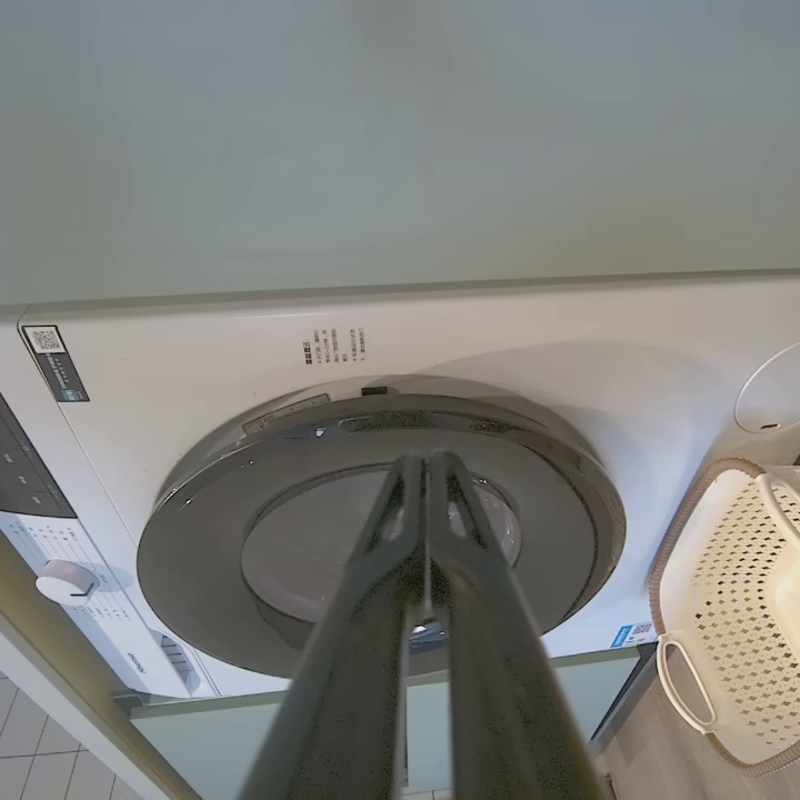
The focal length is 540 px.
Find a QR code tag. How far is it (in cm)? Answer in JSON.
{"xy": [41, 335], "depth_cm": 34.5}
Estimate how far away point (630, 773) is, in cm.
110.7
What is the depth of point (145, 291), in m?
0.339
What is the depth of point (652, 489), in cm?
55.3
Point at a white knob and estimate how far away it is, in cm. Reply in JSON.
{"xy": [66, 581], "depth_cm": 50.2}
